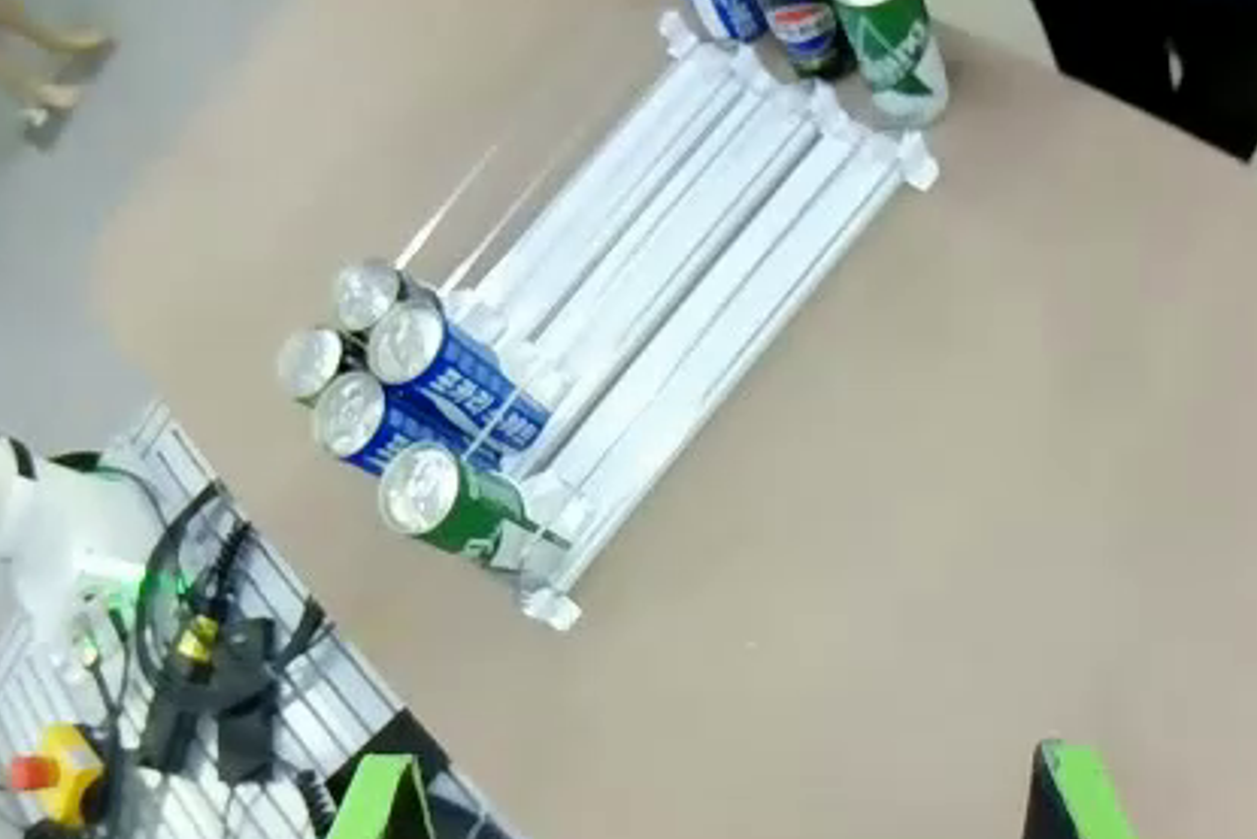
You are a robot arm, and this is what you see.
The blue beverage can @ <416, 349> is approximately 5 cm in width.
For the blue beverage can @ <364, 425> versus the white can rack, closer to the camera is the blue beverage can.
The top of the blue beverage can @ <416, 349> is 15 cm above the table.
